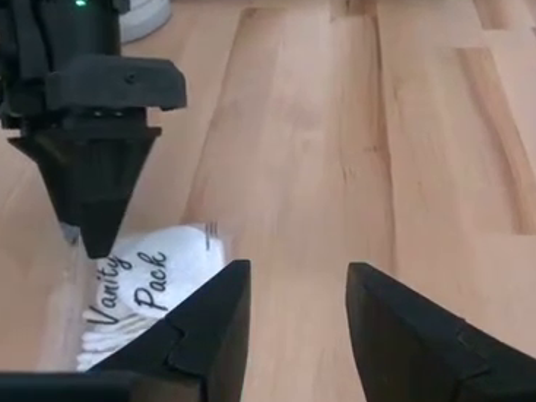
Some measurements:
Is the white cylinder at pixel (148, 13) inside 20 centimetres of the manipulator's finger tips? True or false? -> False.
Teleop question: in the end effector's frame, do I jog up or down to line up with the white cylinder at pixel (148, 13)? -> Up.
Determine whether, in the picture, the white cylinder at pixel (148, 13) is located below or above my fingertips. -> Above.
